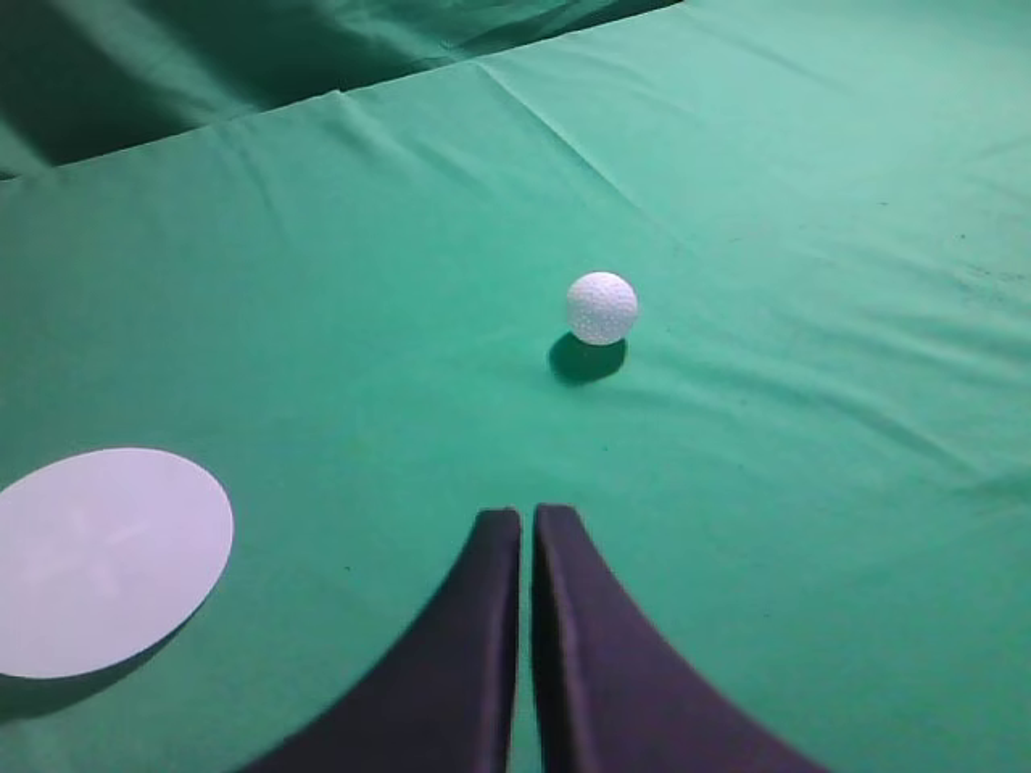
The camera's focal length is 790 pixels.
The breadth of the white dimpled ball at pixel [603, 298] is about 0.037 meters.
